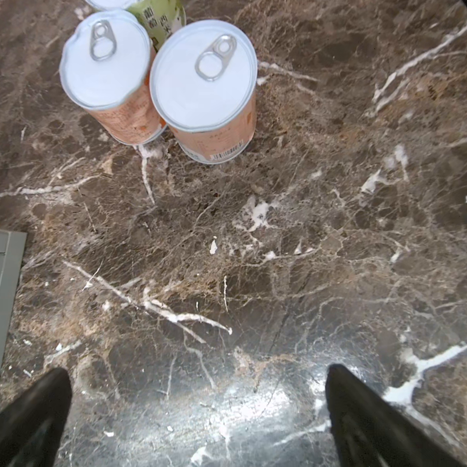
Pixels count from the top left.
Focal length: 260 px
For alignment with the peach-labelled can @ <108, 52>, the direction of travel is left.
With respect to the fingers, the green-label can @ <165, 20> is located on the left.
In the wrist view, the vertical jog that puts the tool tip in line with the green-label can @ <165, 20> is 5.4 inches up.
Viewed through the wrist-mounted camera, the peach-labelled can @ <108, 52> is displaced vertically from the gripper's boresight by 4.4 inches up.
